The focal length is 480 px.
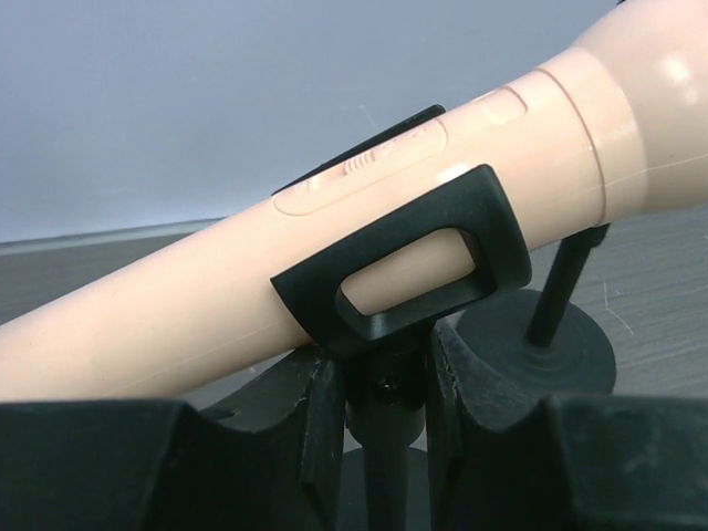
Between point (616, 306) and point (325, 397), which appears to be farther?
point (616, 306)

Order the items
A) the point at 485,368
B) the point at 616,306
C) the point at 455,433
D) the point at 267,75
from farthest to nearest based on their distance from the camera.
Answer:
the point at 267,75, the point at 616,306, the point at 485,368, the point at 455,433

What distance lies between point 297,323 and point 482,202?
1.67 inches

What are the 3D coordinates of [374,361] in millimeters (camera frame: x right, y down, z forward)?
(5, 22, 112)

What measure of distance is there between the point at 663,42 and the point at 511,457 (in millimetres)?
77

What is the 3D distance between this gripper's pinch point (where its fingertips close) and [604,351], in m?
0.227

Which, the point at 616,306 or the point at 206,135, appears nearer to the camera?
the point at 616,306

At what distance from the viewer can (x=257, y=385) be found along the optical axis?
92 millimetres

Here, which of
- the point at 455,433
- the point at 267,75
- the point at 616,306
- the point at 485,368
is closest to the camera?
the point at 455,433

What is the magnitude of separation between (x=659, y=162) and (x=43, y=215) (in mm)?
478

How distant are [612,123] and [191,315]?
0.279 feet

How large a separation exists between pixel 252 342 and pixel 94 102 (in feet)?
1.192

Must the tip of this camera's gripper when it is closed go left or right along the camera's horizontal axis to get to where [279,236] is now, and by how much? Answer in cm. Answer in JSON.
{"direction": "left", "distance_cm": 2.4}

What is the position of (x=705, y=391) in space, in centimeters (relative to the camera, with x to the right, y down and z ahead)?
(23.5, 8.4, 29.9)

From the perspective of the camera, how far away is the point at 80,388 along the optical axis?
0.336ft

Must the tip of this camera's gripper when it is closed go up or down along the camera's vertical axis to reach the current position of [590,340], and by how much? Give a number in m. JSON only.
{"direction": "down", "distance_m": 0.032}

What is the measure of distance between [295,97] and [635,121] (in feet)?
1.182

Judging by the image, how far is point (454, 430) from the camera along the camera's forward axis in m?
0.078

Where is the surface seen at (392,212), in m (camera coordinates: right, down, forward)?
(0.007, -0.009, 0.084)

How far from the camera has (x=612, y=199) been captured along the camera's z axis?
0.274 feet

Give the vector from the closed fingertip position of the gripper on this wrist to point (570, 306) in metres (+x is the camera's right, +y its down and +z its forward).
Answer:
(0.147, 0.011, 0.185)

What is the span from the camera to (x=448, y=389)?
0.088 meters

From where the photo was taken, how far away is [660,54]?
7.8 centimetres

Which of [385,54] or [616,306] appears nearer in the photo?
[616,306]

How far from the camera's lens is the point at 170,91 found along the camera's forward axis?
38.6 cm

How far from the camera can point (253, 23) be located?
366 mm

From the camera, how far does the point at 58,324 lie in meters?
0.103
